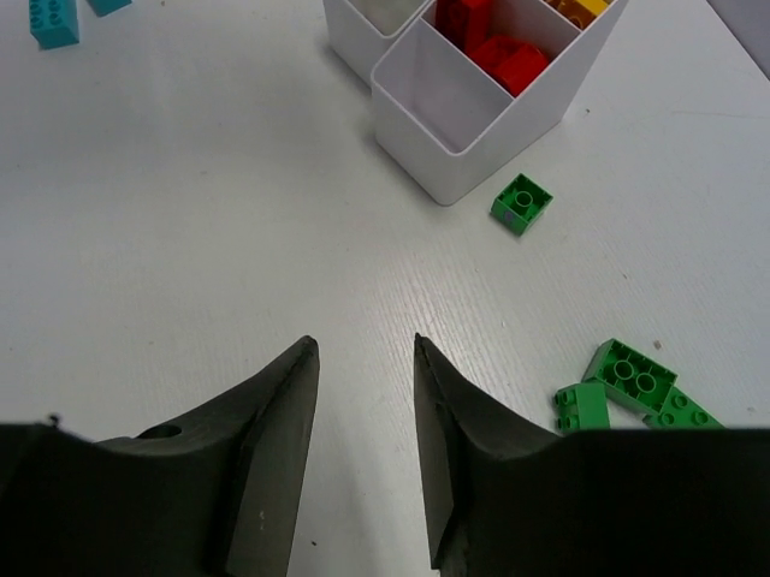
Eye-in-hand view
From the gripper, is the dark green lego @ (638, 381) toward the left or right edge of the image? Right.
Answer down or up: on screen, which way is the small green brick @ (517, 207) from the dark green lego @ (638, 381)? Up.
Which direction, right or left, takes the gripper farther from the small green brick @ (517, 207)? Left.
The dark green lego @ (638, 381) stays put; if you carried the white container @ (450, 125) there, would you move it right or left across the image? Right.
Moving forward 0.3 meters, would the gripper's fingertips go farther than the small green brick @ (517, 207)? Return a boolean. True
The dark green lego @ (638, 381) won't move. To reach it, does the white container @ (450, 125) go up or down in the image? Down.
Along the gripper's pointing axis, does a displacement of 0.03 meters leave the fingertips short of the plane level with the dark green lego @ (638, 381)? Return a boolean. True
